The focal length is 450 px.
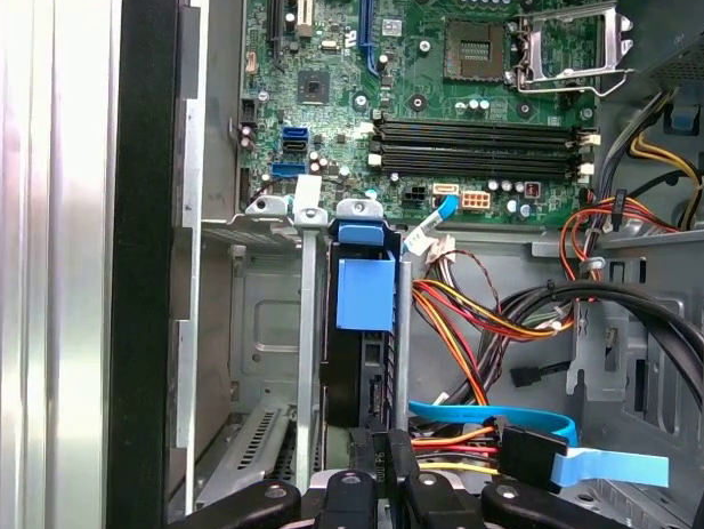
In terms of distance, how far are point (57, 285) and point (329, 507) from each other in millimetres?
308

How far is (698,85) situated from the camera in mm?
298

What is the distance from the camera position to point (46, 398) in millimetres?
321

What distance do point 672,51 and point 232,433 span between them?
13.51 inches

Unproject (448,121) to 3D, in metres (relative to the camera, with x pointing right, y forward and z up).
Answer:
(0.066, 0.309, 0.097)

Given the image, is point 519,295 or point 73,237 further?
point 73,237

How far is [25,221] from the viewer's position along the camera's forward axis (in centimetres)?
32.1

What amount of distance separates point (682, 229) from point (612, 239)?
0.179 feet

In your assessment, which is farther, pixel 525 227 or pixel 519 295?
pixel 525 227

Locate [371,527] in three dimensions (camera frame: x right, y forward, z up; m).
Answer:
(0.004, 0.088, -0.052)

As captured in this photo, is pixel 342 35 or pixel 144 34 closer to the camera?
pixel 144 34

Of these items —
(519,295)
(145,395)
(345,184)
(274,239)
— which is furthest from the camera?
(345,184)

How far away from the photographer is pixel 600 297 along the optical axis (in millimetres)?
259

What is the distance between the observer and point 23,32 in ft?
1.053

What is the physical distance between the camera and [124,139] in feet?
0.497

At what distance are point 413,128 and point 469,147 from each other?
4.1cm

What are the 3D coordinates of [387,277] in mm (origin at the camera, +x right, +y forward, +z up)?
(13, 170, -5)

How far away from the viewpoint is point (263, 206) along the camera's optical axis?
0.562 ft

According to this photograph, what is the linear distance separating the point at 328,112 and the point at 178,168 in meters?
0.178

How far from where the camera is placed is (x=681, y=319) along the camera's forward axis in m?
0.219

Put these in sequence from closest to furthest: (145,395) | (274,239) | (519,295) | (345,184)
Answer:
(145,395) < (274,239) < (519,295) < (345,184)

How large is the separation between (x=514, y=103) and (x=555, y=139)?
3.9cm

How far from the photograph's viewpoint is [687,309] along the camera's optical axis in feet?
0.742
